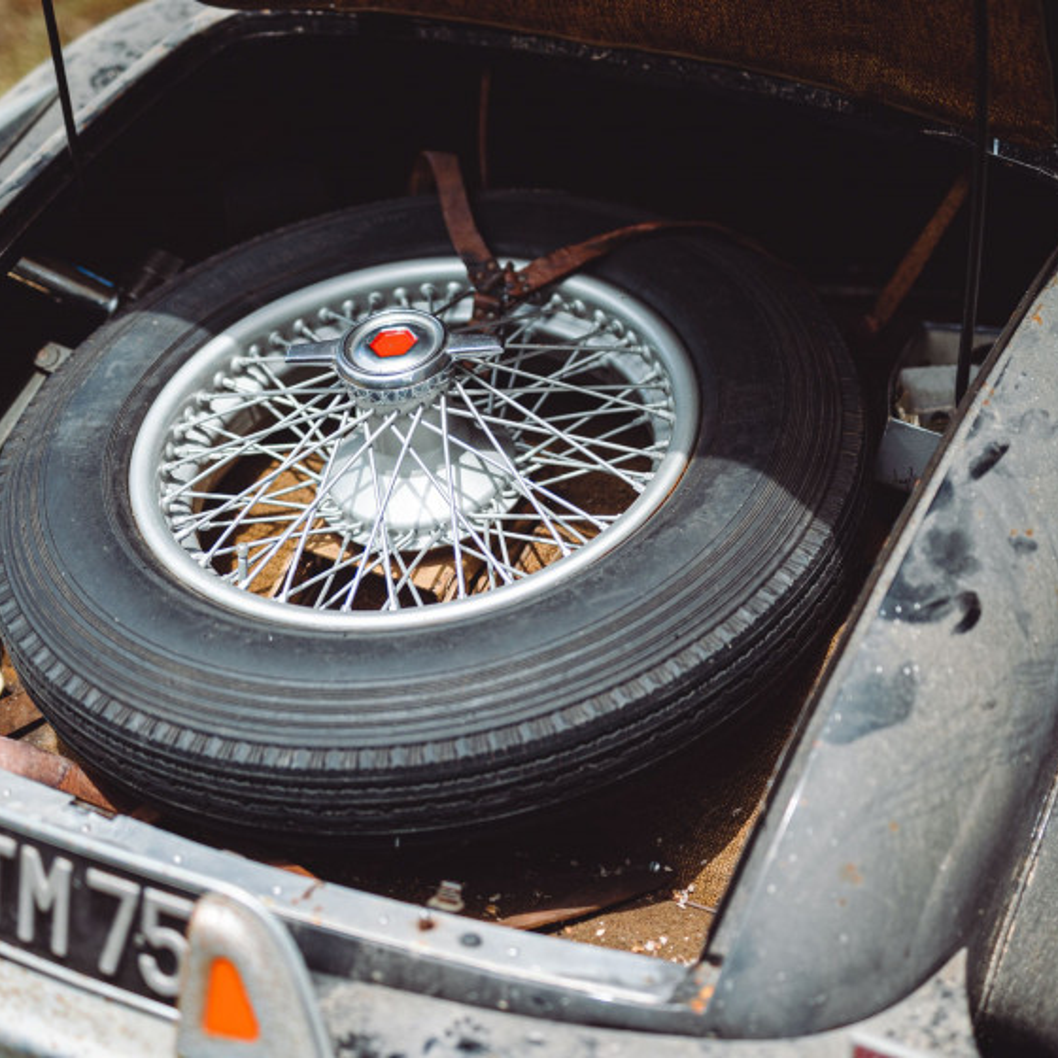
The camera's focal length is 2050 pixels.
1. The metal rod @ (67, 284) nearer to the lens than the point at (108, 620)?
no
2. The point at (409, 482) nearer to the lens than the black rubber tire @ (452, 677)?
no
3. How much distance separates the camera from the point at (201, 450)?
190.3 centimeters
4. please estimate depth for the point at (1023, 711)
144.8 centimeters
